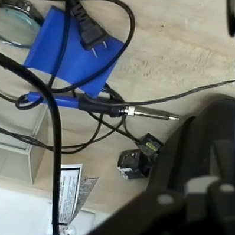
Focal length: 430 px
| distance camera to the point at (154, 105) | 52.6 cm |
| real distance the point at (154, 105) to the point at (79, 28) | 15.6 cm |
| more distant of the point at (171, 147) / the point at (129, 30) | The point at (171, 147) |
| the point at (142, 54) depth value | 45.0 cm |
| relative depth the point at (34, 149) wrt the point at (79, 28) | 16.1 cm |
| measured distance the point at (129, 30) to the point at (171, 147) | 15.7 cm |
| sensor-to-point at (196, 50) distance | 42.3 cm |
